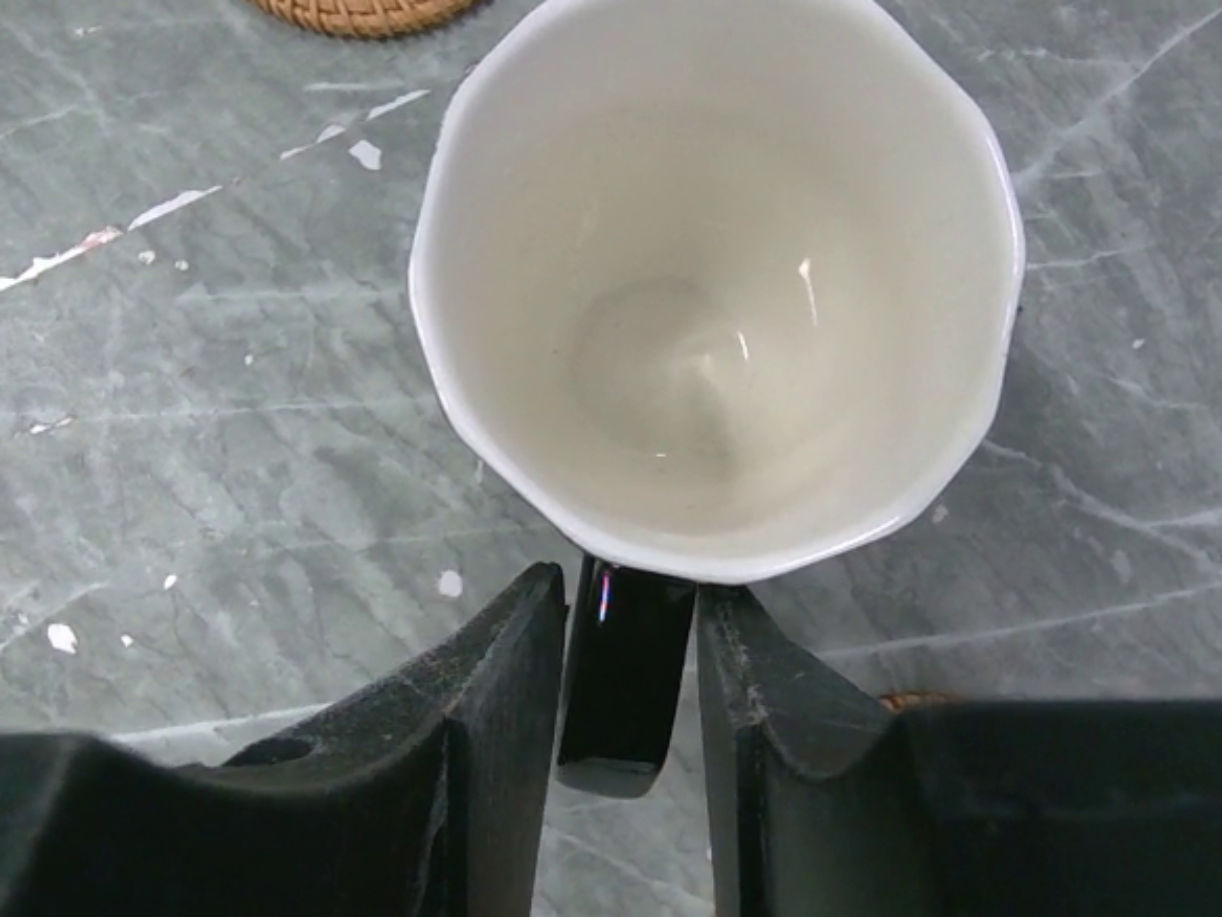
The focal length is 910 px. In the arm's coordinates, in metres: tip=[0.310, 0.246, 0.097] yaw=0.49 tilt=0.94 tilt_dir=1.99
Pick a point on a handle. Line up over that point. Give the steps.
Handle: at (632, 604)
Where the gripper would land: (630, 589)
Offset right in the picture ~ 0.000 m
Offset up in the picture ~ -0.002 m
Picture right, in the arm's axes = (cos(yaw), sin(yaw)) = (cos(0.49), sin(0.49)) = (0.882, 0.471)
Picture up, in the arm's axes = (-sin(yaw), cos(yaw)) = (-0.471, 0.882)
Move = offset right * picture right + offset up * picture up = 0.000 * (0.882, 0.471) + (-0.002) * (-0.471, 0.882) = (0.001, -0.002) m
Goal = tip + move = (0.310, 0.246) + (0.001, -0.002) = (0.311, 0.244) m
Length of the move = sqrt(0.001**2 + (-0.002)**2) = 0.002 m
Already lined up (within 0.02 m)? 0.002 < 0.02, so yes
